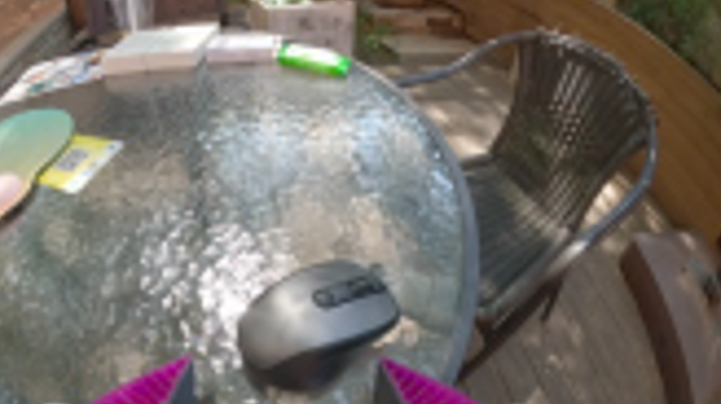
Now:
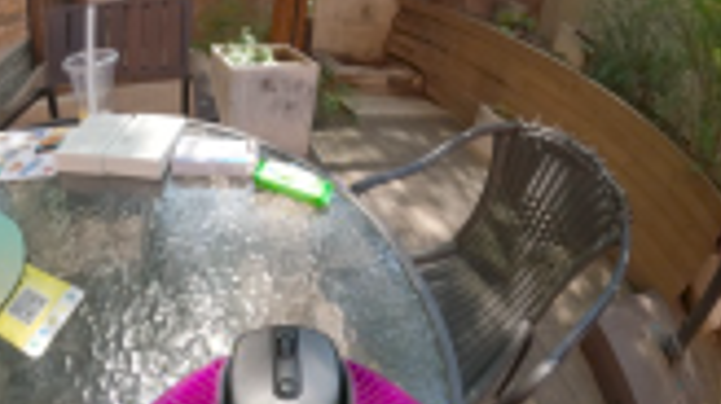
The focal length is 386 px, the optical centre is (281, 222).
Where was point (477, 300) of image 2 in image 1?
[514, 206]
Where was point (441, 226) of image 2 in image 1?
[483, 148]
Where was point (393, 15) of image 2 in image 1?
out of view
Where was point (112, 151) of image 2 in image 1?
[151, 51]
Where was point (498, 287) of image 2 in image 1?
[535, 195]
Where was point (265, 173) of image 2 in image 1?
[288, 53]
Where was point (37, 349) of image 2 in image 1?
[77, 185]
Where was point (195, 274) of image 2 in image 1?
[223, 123]
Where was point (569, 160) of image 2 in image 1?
[592, 65]
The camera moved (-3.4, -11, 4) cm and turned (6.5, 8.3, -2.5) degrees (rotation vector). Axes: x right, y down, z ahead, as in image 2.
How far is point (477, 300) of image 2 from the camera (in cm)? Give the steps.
In image 1: (514, 206)
Lens distortion: too large to triangulate
Depth ≈ 83.0 cm
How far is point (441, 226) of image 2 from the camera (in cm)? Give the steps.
In image 1: (483, 148)
Lens distortion: too large to triangulate
Depth ≈ 170.8 cm
